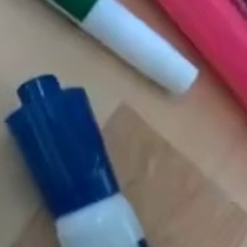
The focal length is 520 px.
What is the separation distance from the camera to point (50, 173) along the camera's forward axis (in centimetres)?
10.0

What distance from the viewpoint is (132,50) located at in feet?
0.416

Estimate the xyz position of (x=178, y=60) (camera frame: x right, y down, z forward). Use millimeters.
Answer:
(13, -15, 128)

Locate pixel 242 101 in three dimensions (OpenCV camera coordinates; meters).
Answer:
(0.031, -0.005, 0.138)

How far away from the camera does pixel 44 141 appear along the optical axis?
100mm

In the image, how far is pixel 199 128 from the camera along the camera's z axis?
13.4 centimetres

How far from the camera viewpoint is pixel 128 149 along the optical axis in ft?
0.409

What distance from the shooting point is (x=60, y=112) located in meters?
0.102

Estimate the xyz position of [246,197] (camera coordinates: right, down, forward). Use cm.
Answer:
(3.1, 1.9, 13.5)

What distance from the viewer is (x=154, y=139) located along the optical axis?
0.128 metres

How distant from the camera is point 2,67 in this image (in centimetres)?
11.7

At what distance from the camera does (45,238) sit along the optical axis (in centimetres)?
11.0
